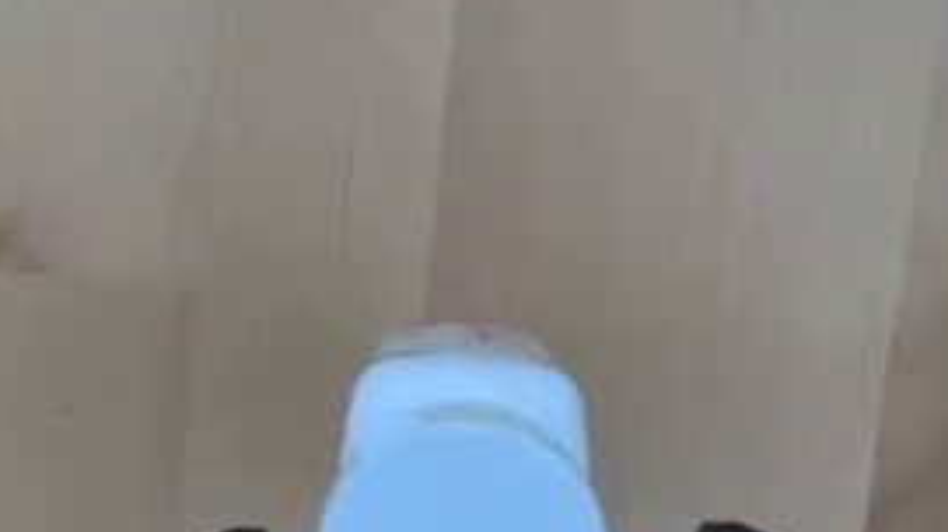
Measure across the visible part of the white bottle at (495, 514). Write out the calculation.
True span ≈ 3.7 cm
Opposite edges: (323, 514), (603, 514)
Span in pixels = 603 - 323 = 280 px
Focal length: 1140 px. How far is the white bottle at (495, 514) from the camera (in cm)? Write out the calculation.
Distance from the camera = focal length × true span / span in pixels = 1140 × 3.7 / 280 = 15.1 cm
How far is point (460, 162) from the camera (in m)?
0.227
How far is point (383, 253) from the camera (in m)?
0.231
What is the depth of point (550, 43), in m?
0.222
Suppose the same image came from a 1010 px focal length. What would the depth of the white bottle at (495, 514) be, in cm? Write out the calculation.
Distance from the camera = focal length × true span / span in pixels = 1010 × 3.7 / 280 = 13.3 cm
